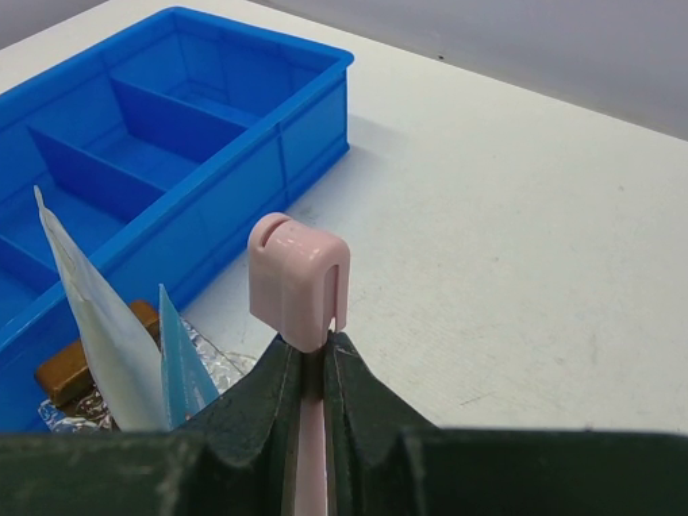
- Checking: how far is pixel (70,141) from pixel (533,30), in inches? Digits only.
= 17.4
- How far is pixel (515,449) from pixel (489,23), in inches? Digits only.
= 23.5
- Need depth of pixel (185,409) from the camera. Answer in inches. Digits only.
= 5.4
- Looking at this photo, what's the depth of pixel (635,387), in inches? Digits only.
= 12.1
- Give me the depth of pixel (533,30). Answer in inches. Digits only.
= 21.1
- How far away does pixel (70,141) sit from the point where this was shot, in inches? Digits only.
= 17.0
